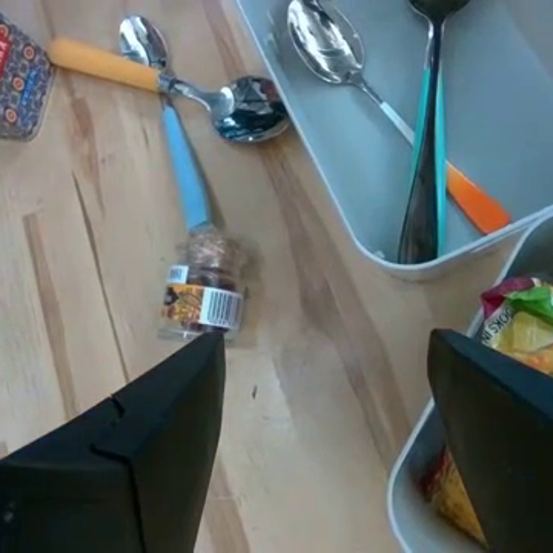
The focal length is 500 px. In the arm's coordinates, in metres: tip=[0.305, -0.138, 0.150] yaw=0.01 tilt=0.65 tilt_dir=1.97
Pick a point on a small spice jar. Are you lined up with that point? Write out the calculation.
Small spice jar: pixel (203, 297)
Where the gripper would land, going straight down: (394, 377)
Gap right in the picture ≈ -0.088 m
Gap up in the picture ≈ 0.038 m
Picture right, in the arm's axes = (cos(yaw), sin(yaw)) = (cos(0.01), sin(0.01)) = (1.000, 0.010)
Picture up, in the arm's axes = (-sin(yaw), cos(yaw)) = (-0.010, 1.000)
Move = gap right × picture right + gap up × picture up = -0.088 × (1.000, 0.010) + 0.038 × (-0.010, 1.000) = (-0.088, 0.037) m
Target = tip + move = (0.305, -0.138) + (-0.088, 0.037) = (0.217, -0.101) m
Distance to move = √((-0.088)² + 0.037²) = 0.095 m
Lined up (within 0.02 m)? 0.095 ≥ 0.02, so no
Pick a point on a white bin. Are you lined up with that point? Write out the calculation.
White bin: pixel (538, 231)
Where the gripper would land, going straight down: (394, 377)
Gap right in the picture ≈ 0.058 m
Gap up in the picture ≈ 0.048 m
Picture right, in the arm's axes = (cos(yaw), sin(yaw)) = (cos(0.01), sin(0.01)) = (1.000, 0.010)
Picture up, in the arm's axes = (-sin(yaw), cos(yaw)) = (-0.010, 1.000)
Move = gap right × picture right + gap up × picture up = 0.058 × (1.000, 0.010) + 0.048 × (-0.010, 1.000) = (0.058, 0.049) m
Target = tip + move = (0.305, -0.138) + (0.058, 0.049) = (0.363, -0.089) m
Distance to move = √(0.058² + 0.049²) = 0.076 m
Lined up (within 0.02 m)? 0.076 ≥ 0.02, so no
